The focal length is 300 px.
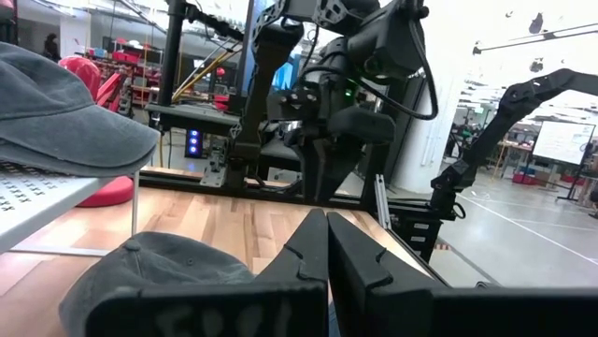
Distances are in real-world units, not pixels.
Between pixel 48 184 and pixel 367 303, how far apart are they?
0.30 metres

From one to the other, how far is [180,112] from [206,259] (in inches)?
33.86

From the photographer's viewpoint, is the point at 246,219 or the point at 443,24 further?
the point at 443,24

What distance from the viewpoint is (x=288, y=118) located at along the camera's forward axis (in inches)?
14.03

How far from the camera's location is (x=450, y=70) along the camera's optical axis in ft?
13.33

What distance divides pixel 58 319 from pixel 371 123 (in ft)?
1.24

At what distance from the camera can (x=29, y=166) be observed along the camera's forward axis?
28.2 cm

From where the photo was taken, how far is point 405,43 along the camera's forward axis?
308 millimetres

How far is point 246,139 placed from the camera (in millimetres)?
714

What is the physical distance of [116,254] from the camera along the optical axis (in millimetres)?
316

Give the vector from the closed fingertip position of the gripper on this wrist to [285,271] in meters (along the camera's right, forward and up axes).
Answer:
(-0.014, -0.046, -0.002)

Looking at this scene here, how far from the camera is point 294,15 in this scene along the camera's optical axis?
1.612ft

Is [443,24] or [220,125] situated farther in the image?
[443,24]

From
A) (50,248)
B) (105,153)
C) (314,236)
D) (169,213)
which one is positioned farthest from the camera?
(169,213)

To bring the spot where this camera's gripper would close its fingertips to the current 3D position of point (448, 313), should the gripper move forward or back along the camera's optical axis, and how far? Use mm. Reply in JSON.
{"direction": "back", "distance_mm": 73}

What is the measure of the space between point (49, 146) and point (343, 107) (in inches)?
11.65

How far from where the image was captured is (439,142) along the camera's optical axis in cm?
419.0

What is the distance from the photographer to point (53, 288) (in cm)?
34.8

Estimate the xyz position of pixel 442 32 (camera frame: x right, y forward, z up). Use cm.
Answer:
(185.9, 396.0, 183.4)

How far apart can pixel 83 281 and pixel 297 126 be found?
28.7 centimetres

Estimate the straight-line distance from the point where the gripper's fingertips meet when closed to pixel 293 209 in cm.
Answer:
66.1

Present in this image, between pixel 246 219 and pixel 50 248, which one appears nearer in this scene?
pixel 50 248

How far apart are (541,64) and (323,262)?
5.35 metres

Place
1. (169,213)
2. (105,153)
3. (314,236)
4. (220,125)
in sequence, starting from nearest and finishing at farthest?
1. (314,236)
2. (105,153)
3. (169,213)
4. (220,125)

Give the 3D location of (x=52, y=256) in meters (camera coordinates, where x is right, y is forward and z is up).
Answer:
(-0.336, 0.404, -0.115)

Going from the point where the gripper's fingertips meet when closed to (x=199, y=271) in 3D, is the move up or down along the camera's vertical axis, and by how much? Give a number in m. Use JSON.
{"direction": "down", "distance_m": 0.099}

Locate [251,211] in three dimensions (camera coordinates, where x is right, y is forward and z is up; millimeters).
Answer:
(-115, 702, -92)
